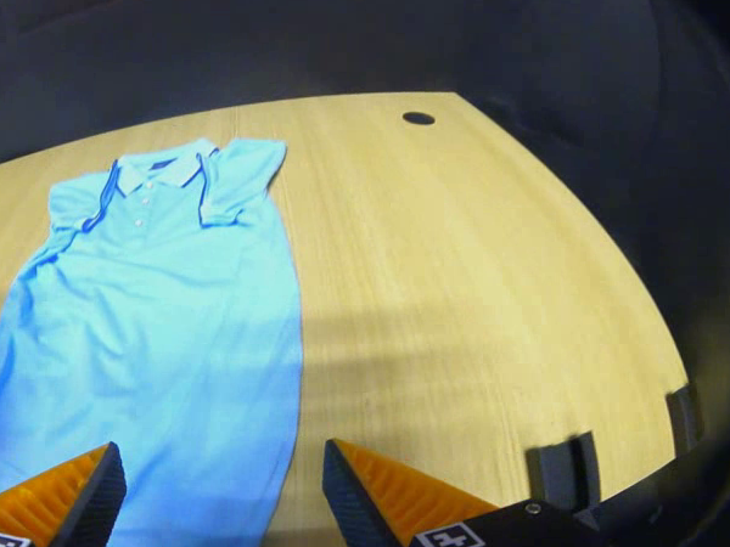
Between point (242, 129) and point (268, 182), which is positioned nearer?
point (268, 182)

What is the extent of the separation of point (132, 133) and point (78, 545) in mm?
746

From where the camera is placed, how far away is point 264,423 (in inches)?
9.52

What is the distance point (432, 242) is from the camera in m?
0.393

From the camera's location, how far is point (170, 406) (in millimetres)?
238

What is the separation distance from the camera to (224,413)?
0.795 feet

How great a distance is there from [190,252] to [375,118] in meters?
0.422

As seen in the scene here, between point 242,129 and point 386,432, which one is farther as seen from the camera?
point 242,129

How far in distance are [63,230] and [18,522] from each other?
42.7cm

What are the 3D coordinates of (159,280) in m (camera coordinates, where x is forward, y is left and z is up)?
(0.326, 0.189, -0.007)

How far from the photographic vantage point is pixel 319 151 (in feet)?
1.714

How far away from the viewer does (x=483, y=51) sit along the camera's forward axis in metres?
0.629

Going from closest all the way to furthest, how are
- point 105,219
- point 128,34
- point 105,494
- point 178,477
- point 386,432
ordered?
point 105,494
point 178,477
point 386,432
point 105,219
point 128,34

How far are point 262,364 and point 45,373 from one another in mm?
189

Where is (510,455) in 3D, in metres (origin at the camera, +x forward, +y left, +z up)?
(0.244, -0.120, -0.140)

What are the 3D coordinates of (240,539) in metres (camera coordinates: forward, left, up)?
(0.181, 0.057, -0.187)

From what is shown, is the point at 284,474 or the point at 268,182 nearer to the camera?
the point at 284,474

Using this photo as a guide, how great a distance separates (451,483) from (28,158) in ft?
3.022

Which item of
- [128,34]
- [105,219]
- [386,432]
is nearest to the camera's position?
[386,432]

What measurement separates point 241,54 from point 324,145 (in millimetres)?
256

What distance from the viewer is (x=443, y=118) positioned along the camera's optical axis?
0.629m

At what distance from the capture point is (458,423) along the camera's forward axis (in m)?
0.260

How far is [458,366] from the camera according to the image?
0.294 meters
